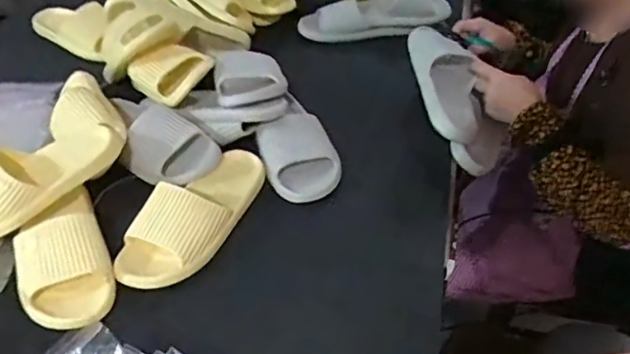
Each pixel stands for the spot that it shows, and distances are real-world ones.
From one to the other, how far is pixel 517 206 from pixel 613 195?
26.7 cm

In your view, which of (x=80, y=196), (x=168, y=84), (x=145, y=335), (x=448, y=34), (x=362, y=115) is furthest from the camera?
(x=362, y=115)

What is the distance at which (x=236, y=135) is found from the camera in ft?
2.880

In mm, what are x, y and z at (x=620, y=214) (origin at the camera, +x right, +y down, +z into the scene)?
(452, 56, 823)

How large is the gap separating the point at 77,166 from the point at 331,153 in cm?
36.4

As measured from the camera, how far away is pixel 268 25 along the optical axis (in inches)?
49.59

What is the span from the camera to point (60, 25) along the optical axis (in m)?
1.194

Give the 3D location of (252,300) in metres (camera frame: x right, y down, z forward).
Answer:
(-0.090, 0.181, 0.817)

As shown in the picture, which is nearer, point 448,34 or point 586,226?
point 586,226

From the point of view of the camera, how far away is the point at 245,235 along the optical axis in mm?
816

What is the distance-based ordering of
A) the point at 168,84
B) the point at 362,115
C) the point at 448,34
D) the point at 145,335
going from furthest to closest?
the point at 362,115, the point at 448,34, the point at 168,84, the point at 145,335

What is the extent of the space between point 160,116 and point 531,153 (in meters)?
0.587

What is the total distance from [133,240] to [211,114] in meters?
0.238

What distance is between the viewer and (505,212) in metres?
1.089

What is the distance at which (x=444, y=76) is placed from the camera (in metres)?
0.951

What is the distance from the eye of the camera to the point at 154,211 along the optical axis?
2.424ft

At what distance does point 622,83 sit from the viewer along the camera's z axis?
941mm

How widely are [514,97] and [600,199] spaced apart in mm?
232

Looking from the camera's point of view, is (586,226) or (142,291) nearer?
(142,291)

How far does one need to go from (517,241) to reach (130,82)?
0.765 m

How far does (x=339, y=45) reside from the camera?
1252 millimetres

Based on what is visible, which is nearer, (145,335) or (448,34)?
(145,335)

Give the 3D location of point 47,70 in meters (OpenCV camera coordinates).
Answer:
(-0.832, -0.331, 1.790)
